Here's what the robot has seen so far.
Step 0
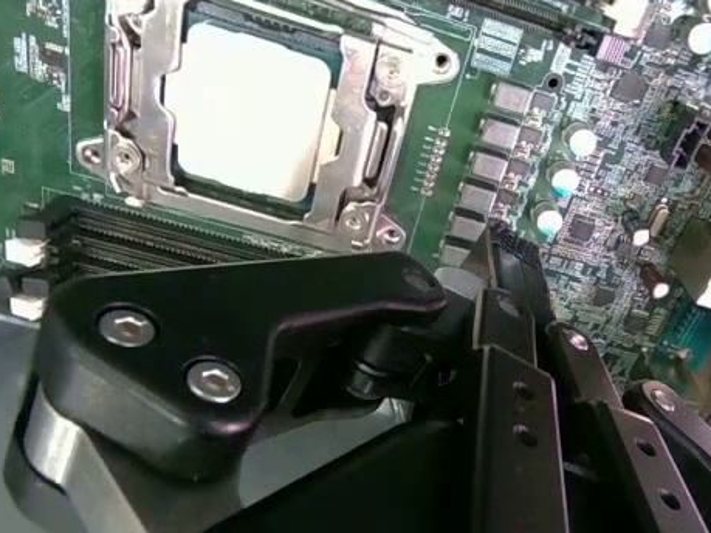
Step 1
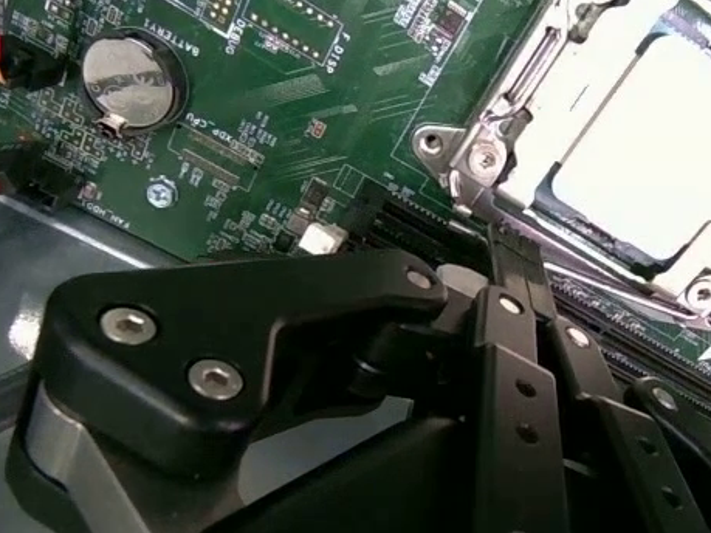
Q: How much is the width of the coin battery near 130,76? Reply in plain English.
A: For the coin battery near 130,76, the width is 0.023 metres.
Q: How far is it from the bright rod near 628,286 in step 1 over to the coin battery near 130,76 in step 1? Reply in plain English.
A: As the crow flies, the bright rod near 628,286 in step 1 to the coin battery near 130,76 in step 1 is 0.131 metres.
